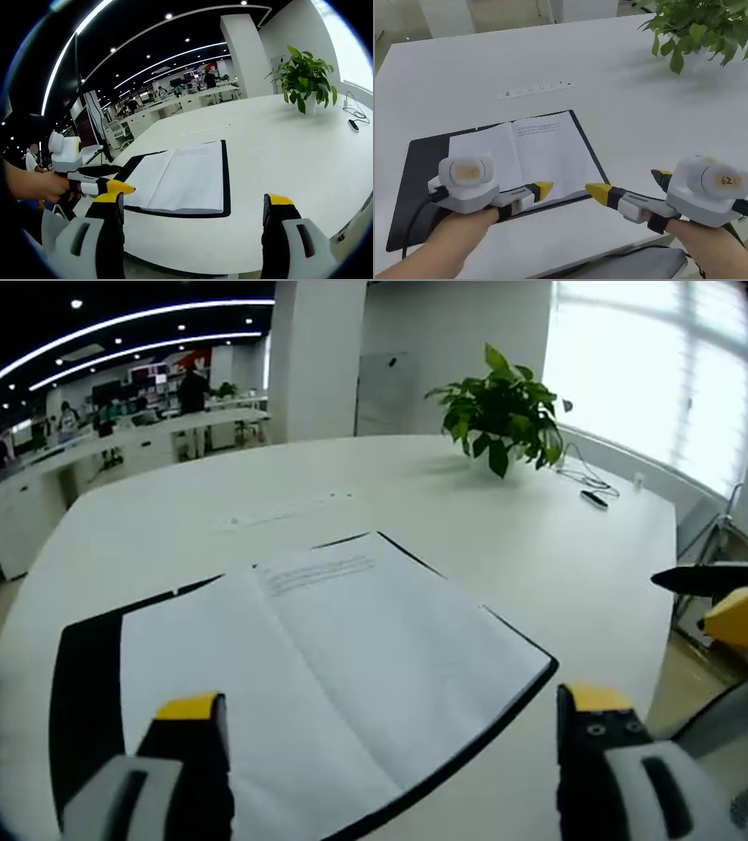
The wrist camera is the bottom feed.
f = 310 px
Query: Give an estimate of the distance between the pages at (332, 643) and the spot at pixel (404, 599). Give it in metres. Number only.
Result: 0.10
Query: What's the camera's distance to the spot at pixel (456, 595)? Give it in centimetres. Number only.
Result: 32
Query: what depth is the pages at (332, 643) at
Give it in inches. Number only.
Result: 10
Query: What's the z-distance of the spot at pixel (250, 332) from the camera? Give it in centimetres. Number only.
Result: 482
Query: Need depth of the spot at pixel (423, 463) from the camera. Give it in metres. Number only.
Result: 0.86
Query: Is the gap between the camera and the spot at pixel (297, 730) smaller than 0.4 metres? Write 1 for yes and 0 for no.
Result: 1
